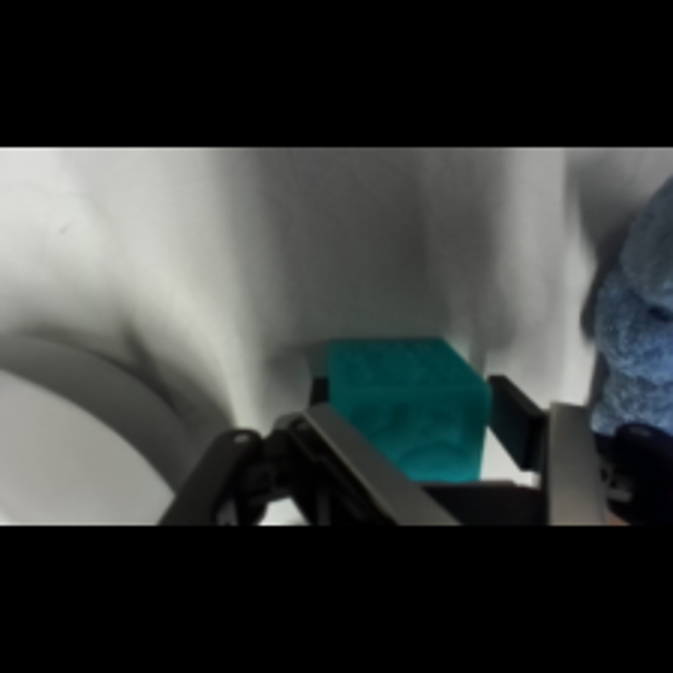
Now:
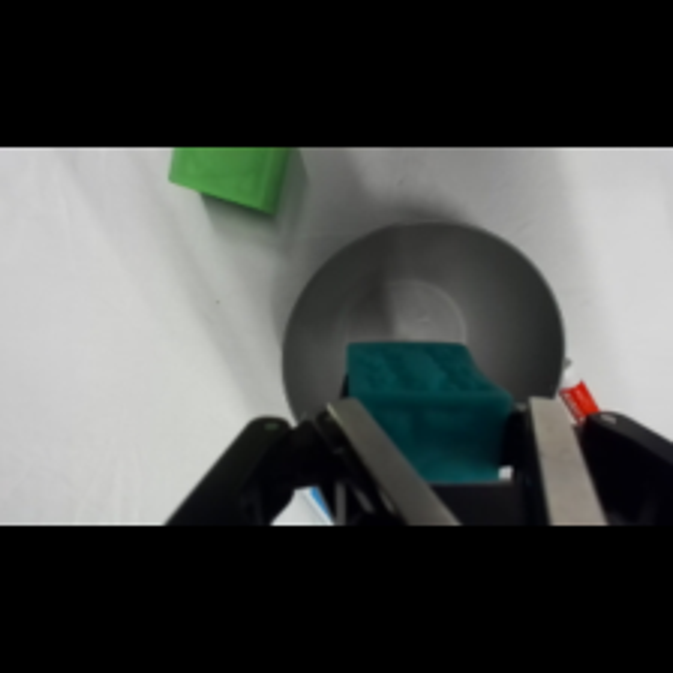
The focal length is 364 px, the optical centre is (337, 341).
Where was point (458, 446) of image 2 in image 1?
moved
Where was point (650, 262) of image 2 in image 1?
hidden
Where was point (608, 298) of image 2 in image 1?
hidden
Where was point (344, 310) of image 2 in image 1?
out of view
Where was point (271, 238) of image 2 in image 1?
out of view
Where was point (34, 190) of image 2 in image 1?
out of view
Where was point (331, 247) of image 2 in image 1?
out of view
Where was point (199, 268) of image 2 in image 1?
out of view
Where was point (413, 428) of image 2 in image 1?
moved
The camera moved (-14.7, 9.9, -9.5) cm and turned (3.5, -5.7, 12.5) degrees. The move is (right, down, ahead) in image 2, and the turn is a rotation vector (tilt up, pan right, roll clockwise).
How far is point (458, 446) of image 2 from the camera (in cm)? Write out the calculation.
In image 1: it moved, so can't triangulate
Depth ≈ 12.2 cm
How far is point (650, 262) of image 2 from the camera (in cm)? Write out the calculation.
In image 1: hidden, so can't triangulate
Depth ≈ 26.6 cm
